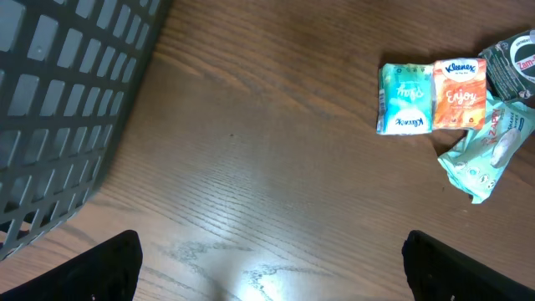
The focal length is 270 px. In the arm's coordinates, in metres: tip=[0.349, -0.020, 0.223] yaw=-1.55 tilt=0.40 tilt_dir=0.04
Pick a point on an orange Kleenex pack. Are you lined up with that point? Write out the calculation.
Orange Kleenex pack: at (460, 79)
Going straight down, the gripper lands at: (270, 168)
Gap right in the picture ≈ 0.197 m
Gap up in the picture ≈ 0.100 m
Picture right, in the arm's axes = (cos(yaw), sin(yaw)) = (cos(-1.55), sin(-1.55)) = (0.021, -1.000)
Picture up, in the arm's axes = (-sin(yaw), cos(yaw)) = (1.000, 0.021)
Move = gap right * picture right + gap up * picture up = 0.197 * (0.021, -1.000) + 0.100 * (1.000, 0.021) = (0.104, -0.195) m
New position = tip + move = (0.349, -0.020) + (0.104, -0.195) = (0.453, -0.215) m
Distance to move = sqrt(0.104^2 + (-0.195)^2) = 0.221 m
Lined up (within 0.02 m)? 0.221 >= 0.02, so no
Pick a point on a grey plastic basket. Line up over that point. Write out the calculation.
Grey plastic basket: at (77, 44)
Going straight down, the gripper lands at: (270, 168)
Gap right in the picture ≈ -0.132 m
Gap up in the picture ≈ 0.101 m
Picture right, in the arm's axes = (cos(yaw), sin(yaw)) = (cos(-1.55), sin(-1.55)) = (0.021, -1.000)
Picture up, in the arm's axes = (-sin(yaw), cos(yaw)) = (1.000, 0.021)
Move = gap right * picture right + gap up * picture up = -0.132 * (0.021, -1.000) + 0.101 * (1.000, 0.021) = (0.098, 0.134) m
New position = tip + move = (0.349, -0.020) + (0.098, 0.134) = (0.447, 0.114) m
Distance to move = sqrt(0.098^2 + 0.134^2) = 0.166 m
Lined up before the move (within 0.02 m)? 0.166 >= 0.02, so no
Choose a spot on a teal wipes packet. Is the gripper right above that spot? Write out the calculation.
Teal wipes packet: at (474, 162)
Going straight down, the gripper lands at: (270, 168)
Gap right in the picture ≈ 0.215 m
Gap up in the picture ≈ 0.013 m
Picture right, in the arm's axes = (cos(yaw), sin(yaw)) = (cos(-1.55), sin(-1.55)) = (0.021, -1.000)
Picture up, in the arm's axes = (-sin(yaw), cos(yaw)) = (1.000, 0.021)
Move = gap right * picture right + gap up * picture up = 0.215 * (0.021, -1.000) + 0.013 * (1.000, 0.021) = (0.018, -0.215) m
New position = tip + move = (0.349, -0.020) + (0.018, -0.215) = (0.367, -0.235) m
Distance to move = sqrt(0.018^2 + (-0.215)^2) = 0.216 m
Lined up (within 0.02 m)? 0.216 >= 0.02, so no
